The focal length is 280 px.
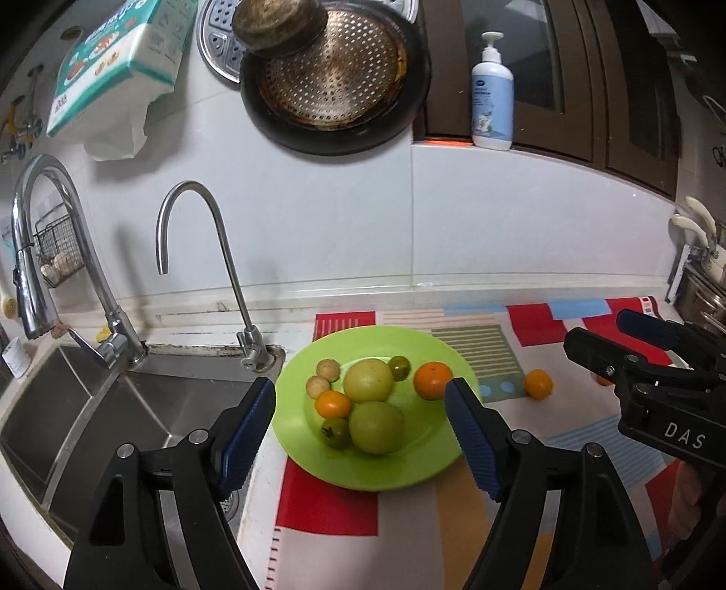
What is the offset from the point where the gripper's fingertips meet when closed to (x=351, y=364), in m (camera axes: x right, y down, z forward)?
(-0.010, 0.034, 0.205)

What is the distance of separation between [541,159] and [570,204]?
0.09m

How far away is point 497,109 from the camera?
268 millimetres

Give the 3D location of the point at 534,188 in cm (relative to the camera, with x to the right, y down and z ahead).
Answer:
(25.4, -17.4, 31.9)

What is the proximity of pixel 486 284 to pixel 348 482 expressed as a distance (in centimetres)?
34.4

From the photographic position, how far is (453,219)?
1.166 feet

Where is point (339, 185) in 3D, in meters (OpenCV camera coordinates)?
(-0.026, -0.158, 0.334)

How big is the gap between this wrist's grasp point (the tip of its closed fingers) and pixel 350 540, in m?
0.15

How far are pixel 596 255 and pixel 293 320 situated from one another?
21.68 inches

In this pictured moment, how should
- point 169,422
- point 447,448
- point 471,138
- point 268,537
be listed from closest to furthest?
point 268,537 → point 447,448 → point 169,422 → point 471,138

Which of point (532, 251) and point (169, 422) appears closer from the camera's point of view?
point (169, 422)

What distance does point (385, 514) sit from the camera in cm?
18.5

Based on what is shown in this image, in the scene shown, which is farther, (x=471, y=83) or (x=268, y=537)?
(x=471, y=83)

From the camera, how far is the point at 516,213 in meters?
0.34

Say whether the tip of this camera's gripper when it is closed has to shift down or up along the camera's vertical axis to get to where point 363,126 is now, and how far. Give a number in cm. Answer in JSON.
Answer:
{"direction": "up", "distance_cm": 23.5}

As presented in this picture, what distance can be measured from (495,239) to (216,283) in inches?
17.43

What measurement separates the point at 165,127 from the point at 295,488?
0.48 m

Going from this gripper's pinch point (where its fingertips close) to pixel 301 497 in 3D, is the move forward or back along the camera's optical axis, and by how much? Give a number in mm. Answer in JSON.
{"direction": "forward", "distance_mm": 66}

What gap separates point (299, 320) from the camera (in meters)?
0.42

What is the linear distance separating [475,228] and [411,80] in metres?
0.22

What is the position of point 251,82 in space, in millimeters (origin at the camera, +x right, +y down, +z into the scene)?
(-125, -260, 223)

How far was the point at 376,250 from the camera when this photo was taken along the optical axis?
0.39 m

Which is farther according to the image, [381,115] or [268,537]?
[381,115]

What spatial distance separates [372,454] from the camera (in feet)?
0.75

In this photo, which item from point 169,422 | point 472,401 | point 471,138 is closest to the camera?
point 472,401

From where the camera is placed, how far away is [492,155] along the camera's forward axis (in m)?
0.30

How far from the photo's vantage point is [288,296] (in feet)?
1.36
